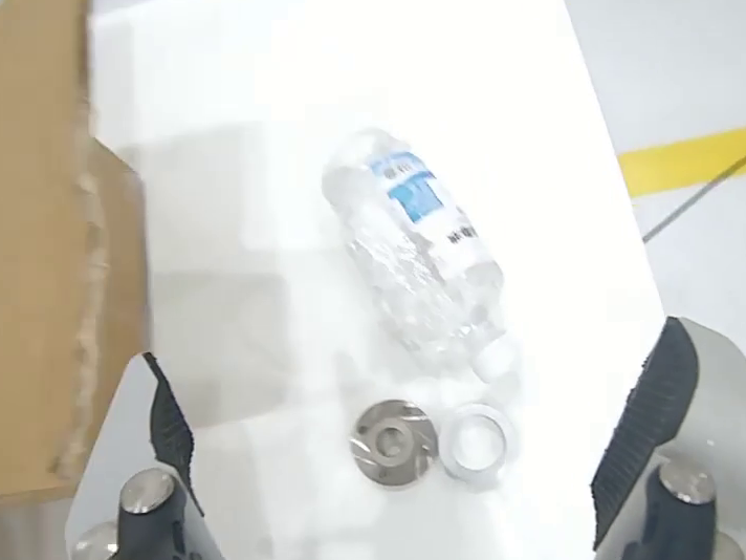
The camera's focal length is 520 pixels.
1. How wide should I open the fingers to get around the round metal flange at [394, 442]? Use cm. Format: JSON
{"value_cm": 5.5}
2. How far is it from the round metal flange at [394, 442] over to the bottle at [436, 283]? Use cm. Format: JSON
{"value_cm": 10.4}
